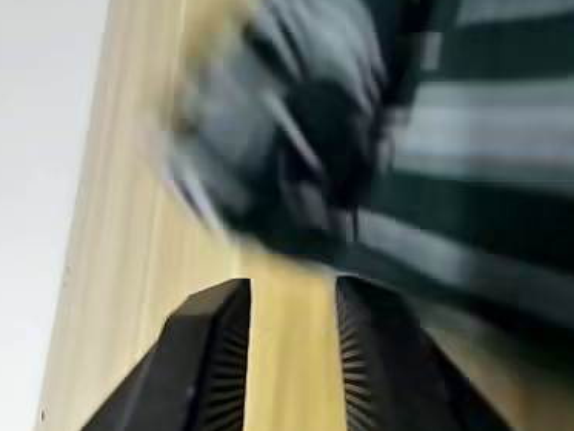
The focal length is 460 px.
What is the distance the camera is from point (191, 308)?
7.6cm

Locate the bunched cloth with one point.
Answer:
(303,145)

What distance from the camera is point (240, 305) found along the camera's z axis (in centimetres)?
8.1

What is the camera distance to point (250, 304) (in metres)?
0.087

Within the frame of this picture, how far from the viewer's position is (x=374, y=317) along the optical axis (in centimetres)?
7.3

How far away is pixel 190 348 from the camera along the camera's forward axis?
66 mm

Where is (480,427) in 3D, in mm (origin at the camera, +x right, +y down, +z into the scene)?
(24, 27, 58)

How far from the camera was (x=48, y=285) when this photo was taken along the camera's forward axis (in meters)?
0.521

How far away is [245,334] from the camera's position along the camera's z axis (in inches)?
3.36

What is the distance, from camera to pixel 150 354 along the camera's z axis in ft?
0.217
